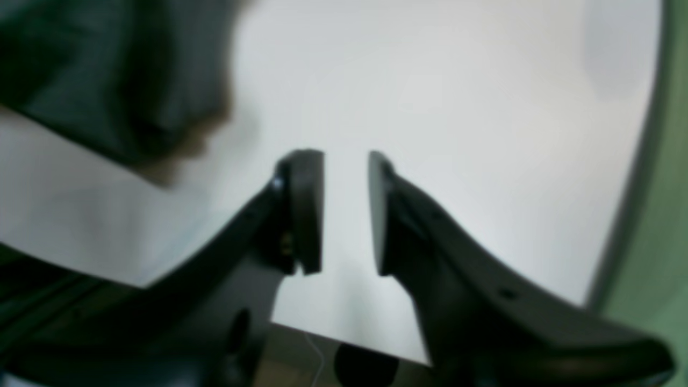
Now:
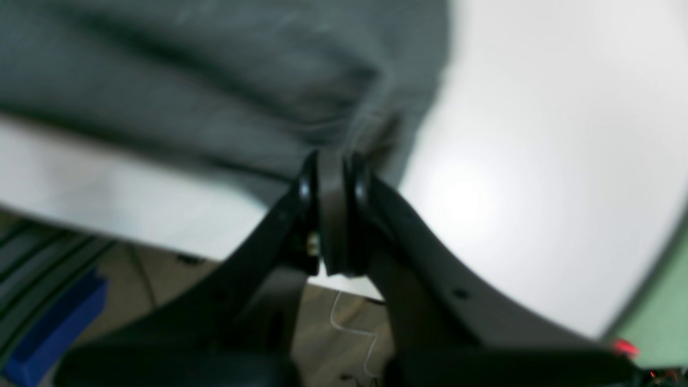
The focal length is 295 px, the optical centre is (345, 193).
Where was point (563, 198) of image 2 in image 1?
[486, 223]
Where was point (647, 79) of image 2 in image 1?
[531, 125]
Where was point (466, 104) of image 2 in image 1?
[389, 142]
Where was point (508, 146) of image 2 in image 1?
[429, 176]
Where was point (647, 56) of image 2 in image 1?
[526, 107]
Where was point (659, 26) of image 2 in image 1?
[529, 86]
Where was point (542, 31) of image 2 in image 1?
[441, 89]
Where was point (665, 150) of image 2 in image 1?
[562, 181]
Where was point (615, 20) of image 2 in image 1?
[495, 82]
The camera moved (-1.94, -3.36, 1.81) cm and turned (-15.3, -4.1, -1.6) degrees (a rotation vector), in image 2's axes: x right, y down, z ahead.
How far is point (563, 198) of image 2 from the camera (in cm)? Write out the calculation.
Match in image 1: (486, 223)
Lens distortion: small
Corrected for the turn = (486, 223) rotated by (15.3, 4.1, 1.6) degrees = (514, 148)
Parallax in y = 148 - 198 = -50 px
Pixels from centre = 148 - 193 = -45 px
Depth = (focal length * move down - pixels from centre * move ahead) / parallax = (295 * (-3.36) - (-45) * 1.81) / (-50) = (-991.2 - (-81.45)) / (-50) = -909.75 / (-50) = 18.2 cm
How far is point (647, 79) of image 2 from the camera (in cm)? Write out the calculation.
Match in image 1: (531, 125)
Lens distortion: too large to triangulate
Estimated depth: about 15.9 cm
